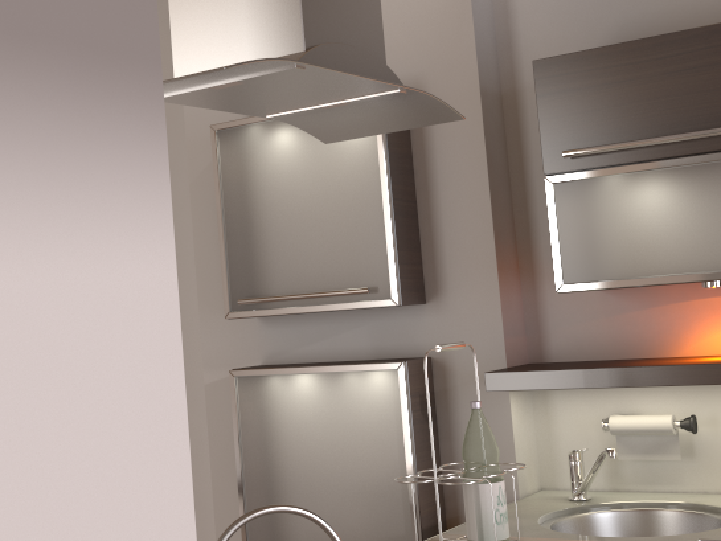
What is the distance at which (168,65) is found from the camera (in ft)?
13.3

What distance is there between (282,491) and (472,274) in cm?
84

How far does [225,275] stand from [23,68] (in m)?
2.43

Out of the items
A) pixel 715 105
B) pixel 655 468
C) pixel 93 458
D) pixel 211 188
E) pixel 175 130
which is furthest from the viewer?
pixel 175 130

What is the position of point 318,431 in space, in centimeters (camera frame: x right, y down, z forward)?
(-12, 46, 339)

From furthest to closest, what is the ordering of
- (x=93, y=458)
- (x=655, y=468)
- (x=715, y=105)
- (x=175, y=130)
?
(x=175, y=130)
(x=655, y=468)
(x=715, y=105)
(x=93, y=458)

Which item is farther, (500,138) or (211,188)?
(211,188)

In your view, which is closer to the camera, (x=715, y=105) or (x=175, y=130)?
(x=715, y=105)

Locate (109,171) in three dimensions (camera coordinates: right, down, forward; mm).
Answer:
(-263, -104, 1210)

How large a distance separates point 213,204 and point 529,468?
4.20 feet

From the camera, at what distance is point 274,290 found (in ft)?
11.3

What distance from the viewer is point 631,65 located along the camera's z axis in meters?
2.91

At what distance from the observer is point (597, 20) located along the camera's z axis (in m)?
3.27

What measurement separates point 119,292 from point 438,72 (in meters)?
2.27

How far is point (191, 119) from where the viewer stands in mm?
3805

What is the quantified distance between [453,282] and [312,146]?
1.83 ft

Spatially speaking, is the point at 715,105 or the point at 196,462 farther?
the point at 196,462

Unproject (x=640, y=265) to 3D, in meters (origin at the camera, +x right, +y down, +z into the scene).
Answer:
(0.67, -0.01, 2.92)

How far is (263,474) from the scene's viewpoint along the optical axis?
3.48 metres

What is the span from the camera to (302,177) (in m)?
3.40

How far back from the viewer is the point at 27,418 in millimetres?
1084

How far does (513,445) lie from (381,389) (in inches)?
15.1

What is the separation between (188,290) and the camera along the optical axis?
4011 millimetres
